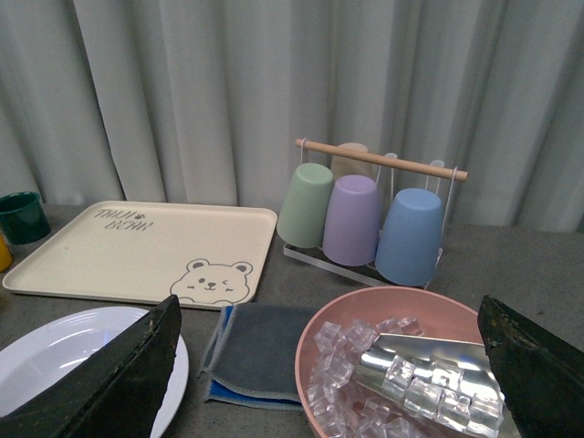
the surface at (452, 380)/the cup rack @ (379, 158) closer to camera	surface at (452, 380)
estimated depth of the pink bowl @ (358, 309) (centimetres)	38.1
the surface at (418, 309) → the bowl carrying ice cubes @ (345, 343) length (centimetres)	9.4
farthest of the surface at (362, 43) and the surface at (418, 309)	surface at (362, 43)
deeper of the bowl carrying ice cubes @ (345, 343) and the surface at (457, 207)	surface at (457, 207)
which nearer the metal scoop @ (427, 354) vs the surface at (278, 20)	metal scoop @ (427, 354)
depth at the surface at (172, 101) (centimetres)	59.3
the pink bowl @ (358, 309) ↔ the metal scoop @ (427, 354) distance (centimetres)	8.4
